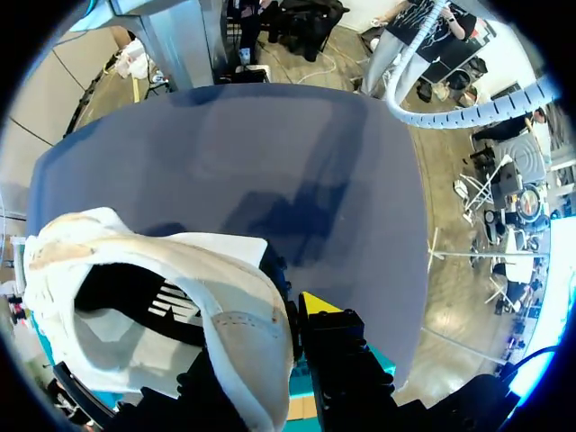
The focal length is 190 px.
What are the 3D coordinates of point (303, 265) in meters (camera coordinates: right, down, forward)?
(0.034, 0.090, 0.367)

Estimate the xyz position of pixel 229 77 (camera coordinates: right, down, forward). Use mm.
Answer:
(-322, -816, 829)

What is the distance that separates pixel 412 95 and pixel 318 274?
7.979 feet

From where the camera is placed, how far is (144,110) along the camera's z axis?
340mm

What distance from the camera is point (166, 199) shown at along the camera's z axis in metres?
0.337

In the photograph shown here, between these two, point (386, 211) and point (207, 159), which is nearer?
point (207, 159)

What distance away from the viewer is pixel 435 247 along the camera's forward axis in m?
1.342

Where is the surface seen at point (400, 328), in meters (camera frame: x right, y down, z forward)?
(0.313, 0.293, 0.389)

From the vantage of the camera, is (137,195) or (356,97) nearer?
(137,195)

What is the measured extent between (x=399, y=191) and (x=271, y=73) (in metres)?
1.485

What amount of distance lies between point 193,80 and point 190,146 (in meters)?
0.544

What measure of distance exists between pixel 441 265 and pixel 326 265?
1.778 m

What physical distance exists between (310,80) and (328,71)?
0.268 metres

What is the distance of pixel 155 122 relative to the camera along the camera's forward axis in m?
0.344

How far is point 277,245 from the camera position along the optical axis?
0.363m

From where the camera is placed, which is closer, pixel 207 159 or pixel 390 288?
pixel 207 159

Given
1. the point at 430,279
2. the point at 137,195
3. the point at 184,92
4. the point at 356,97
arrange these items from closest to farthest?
1. the point at 137,195
2. the point at 184,92
3. the point at 356,97
4. the point at 430,279

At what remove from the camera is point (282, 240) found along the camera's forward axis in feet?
1.199

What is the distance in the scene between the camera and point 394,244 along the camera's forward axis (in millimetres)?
405

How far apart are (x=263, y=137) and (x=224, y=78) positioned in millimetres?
824

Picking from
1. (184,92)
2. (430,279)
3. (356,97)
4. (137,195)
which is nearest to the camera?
(137,195)

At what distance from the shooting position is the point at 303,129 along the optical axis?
1.297 ft

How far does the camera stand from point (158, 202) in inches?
13.11
